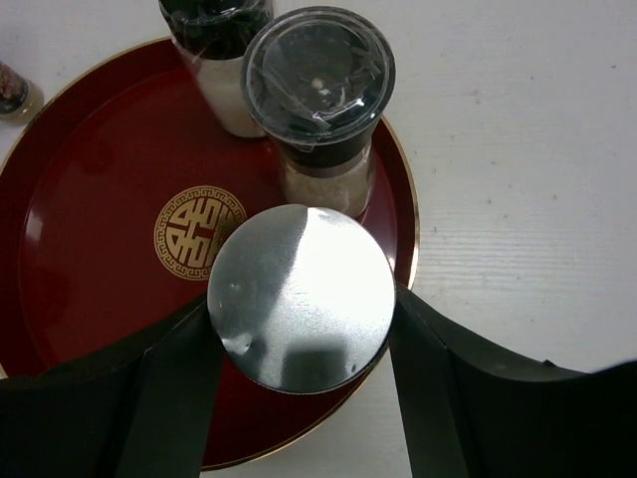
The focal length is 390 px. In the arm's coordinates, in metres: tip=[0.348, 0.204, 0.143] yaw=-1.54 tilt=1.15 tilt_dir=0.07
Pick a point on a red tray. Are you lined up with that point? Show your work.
Red tray: at (90, 199)
Spot straight below the gripper: (307, 293)
Gap right in the image ≈ -0.179 m
Gap up in the image ≈ 0.092 m
Image right, in the arm's axes = (cos(yaw), sin(yaw)) = (cos(-1.54), sin(-1.54)) = (0.031, -1.000)
Image up, in the arm's axes = (-sin(yaw), cos(yaw)) = (1.000, 0.031)
Move = gap right * image right + gap up * image up = -0.179 * (0.031, -1.000) + 0.092 * (1.000, 0.031) = (0.086, 0.182) m
New position = tip + move = (0.348, 0.204) + (0.086, 0.182) = (0.434, 0.386) m
Length of the move = sqrt(0.086^2 + 0.182^2) = 0.201 m
Lined up (within 0.02 m)? 0.201 >= 0.02, so no
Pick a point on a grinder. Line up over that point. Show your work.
Grinder: at (320, 100)
Spot straight below the gripper: (307, 293)
Gap right in the image ≈ 0.008 m
Gap up in the image ≈ 0.072 m
Image right, in the arm's axes = (cos(yaw), sin(yaw)) = (cos(-1.54), sin(-1.54)) = (0.031, -1.000)
Image up, in the arm's axes = (-sin(yaw), cos(yaw)) = (1.000, 0.031)
Move = gap right * image right + gap up * image up = 0.008 * (0.031, -1.000) + 0.072 * (1.000, 0.031) = (0.072, -0.006) m
New position = tip + move = (0.348, 0.204) + (0.072, -0.006) = (0.420, 0.198) m
Length of the move = sqrt(0.072^2 + (-0.006)^2) = 0.072 m
Already lined up (within 0.02 m)? 0.072 >= 0.02, so no
